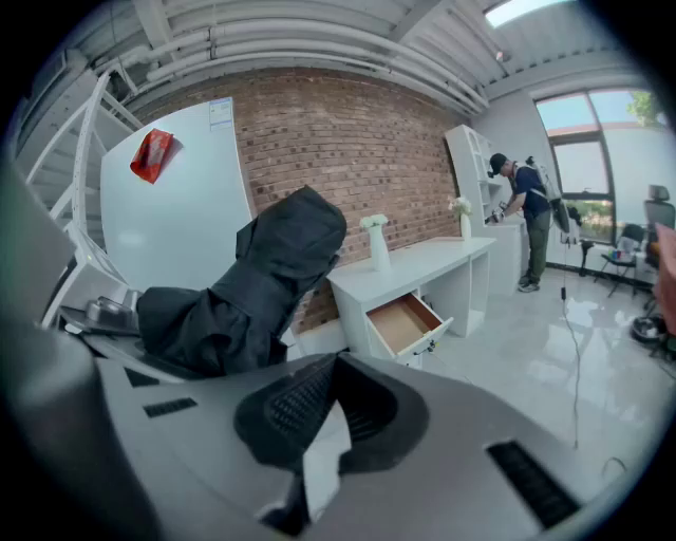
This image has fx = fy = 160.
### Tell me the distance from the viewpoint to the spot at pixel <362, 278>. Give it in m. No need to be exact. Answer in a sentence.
From the viewpoint of this photo, the spot at pixel <362, 278> is 0.81 m away.

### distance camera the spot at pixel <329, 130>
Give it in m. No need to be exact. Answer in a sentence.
The distance from the camera to the spot at pixel <329, 130> is 0.97 m.

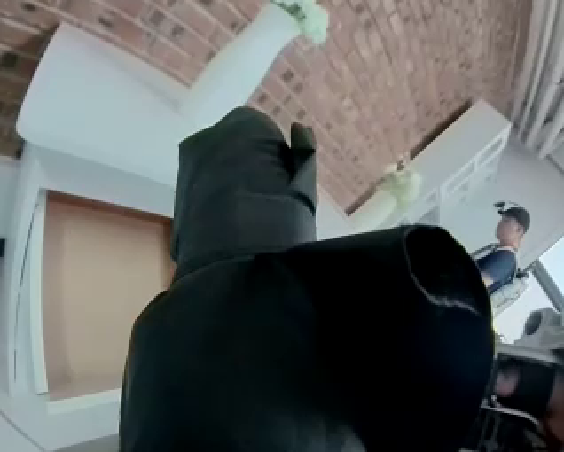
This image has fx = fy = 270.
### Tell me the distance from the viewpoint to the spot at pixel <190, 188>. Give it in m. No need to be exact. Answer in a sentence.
From the viewpoint of this photo, the spot at pixel <190, 188> is 0.14 m away.

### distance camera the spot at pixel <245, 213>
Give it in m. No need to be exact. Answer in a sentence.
The distance from the camera to the spot at pixel <245, 213> is 0.12 m.

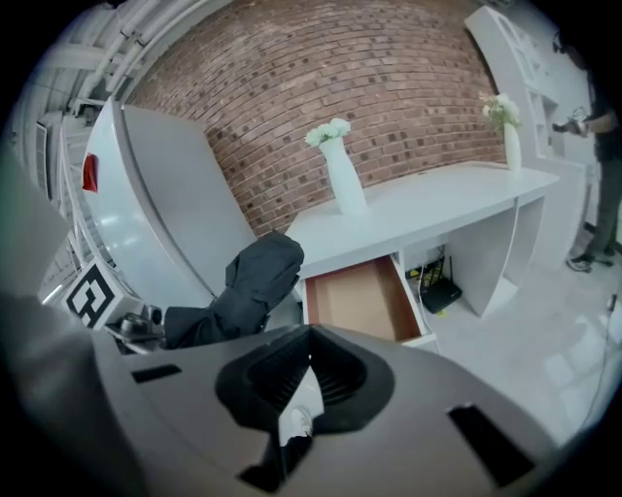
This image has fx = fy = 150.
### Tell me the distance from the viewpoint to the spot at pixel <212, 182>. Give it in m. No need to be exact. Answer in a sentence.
From the viewpoint of this photo, the spot at pixel <212, 182> is 0.63 m away.

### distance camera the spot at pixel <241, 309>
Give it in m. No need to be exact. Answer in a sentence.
The distance from the camera to the spot at pixel <241, 309> is 0.13 m.

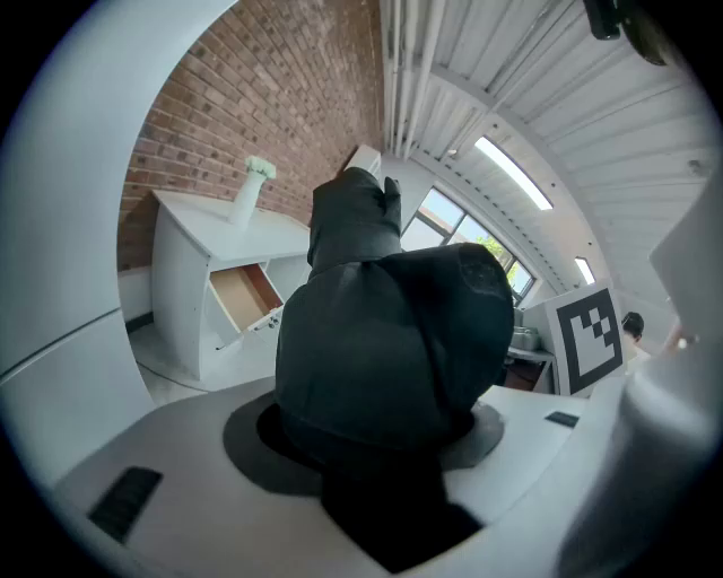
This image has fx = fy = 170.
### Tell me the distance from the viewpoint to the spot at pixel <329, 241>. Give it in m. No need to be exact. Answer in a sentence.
From the viewpoint of this photo, the spot at pixel <329, 241> is 0.10 m away.

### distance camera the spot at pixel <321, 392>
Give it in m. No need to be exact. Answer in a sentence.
The distance from the camera to the spot at pixel <321, 392> is 0.05 m.

